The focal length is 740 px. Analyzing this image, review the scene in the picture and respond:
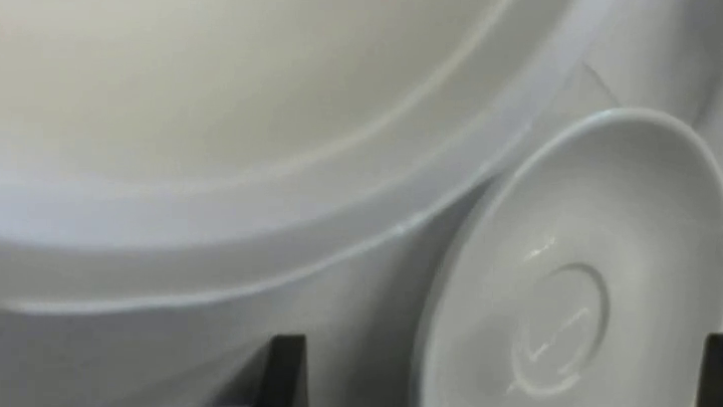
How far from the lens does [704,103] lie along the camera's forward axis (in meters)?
0.227

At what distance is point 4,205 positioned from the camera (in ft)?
0.253

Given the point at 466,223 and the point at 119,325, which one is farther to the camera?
the point at 466,223

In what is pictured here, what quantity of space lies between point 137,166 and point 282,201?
0.019 meters

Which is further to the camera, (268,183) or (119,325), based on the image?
(119,325)

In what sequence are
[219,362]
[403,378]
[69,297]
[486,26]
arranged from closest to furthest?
[69,297] < [486,26] < [219,362] < [403,378]

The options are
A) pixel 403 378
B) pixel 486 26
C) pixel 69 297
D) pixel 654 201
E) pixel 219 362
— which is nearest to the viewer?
pixel 69 297

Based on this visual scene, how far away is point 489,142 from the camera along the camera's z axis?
0.362 feet

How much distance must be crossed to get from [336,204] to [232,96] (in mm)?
31

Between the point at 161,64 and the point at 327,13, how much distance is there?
0.098 ft

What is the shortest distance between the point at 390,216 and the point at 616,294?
0.136 meters

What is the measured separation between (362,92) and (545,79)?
0.094 feet

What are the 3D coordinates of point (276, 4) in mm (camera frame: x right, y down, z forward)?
(-15, -34, 131)

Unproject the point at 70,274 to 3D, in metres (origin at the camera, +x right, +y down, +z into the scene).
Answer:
(-0.031, 0.008, 0.078)

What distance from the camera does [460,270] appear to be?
0.539 feet

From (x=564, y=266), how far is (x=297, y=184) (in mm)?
122

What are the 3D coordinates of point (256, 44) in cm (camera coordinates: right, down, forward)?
(-1.8, -2.7, 12.7)

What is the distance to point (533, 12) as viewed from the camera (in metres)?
0.117

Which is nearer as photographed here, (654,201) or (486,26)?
(486,26)

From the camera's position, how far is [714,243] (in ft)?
0.699

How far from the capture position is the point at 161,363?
0.142 m

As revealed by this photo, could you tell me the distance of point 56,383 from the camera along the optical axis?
0.131 metres

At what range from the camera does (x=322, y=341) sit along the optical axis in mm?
164
